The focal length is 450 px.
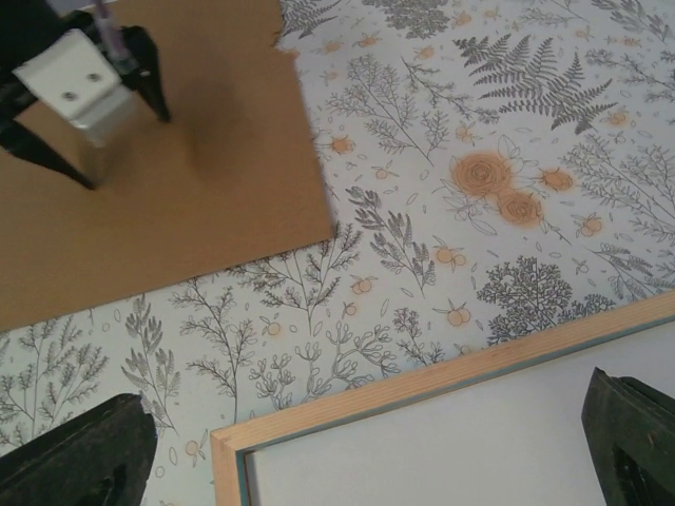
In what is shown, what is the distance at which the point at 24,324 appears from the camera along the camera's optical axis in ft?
1.16

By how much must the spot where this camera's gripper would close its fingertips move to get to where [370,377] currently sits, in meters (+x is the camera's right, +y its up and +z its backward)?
(0.015, -0.045, -0.193)

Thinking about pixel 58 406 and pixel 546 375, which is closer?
pixel 546 375

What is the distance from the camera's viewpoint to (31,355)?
341 mm

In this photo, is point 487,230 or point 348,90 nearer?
point 487,230

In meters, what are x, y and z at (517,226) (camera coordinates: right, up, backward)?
(0.130, 0.019, -0.321)

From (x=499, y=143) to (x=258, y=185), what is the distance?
0.653 feet

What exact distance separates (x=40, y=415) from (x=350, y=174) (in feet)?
0.92

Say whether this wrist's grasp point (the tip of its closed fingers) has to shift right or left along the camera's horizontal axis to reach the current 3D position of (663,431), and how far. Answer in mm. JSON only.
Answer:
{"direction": "right", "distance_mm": 45}

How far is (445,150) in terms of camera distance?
366mm

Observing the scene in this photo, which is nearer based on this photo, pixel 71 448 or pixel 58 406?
pixel 71 448

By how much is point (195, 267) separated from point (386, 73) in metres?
0.25

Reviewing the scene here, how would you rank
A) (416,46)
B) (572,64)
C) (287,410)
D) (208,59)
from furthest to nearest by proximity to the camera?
(208,59) > (416,46) > (572,64) > (287,410)

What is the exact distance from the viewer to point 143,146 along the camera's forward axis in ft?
1.40

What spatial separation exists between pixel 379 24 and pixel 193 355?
0.36 metres

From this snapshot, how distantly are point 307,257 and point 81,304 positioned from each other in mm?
177

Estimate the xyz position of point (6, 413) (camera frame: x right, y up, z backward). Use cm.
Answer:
(-22.9, -11.2, -32.2)

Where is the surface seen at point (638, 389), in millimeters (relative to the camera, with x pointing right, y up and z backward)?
(55, -25, -78)

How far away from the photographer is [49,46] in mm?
327

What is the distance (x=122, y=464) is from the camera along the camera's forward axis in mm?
86

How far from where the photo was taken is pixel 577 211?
12.54 inches

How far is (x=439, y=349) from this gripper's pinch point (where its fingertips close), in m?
0.20

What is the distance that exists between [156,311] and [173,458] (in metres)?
0.11

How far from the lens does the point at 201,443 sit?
0.942 ft

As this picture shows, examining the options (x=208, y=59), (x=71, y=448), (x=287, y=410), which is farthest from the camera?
(x=208, y=59)

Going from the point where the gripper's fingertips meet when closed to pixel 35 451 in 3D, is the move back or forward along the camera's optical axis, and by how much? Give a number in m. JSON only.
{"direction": "back", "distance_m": 0.026}

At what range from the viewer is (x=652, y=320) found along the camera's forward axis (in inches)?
10.05
